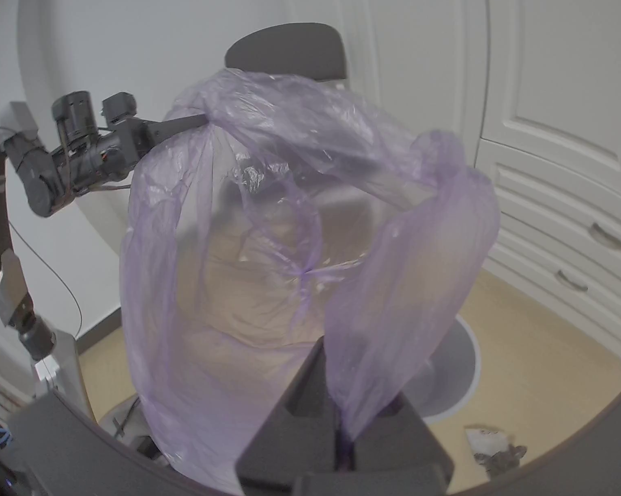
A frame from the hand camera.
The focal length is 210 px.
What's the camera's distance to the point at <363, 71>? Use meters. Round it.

0.53

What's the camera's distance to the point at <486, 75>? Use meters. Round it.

0.27

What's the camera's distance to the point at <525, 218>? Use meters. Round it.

0.38

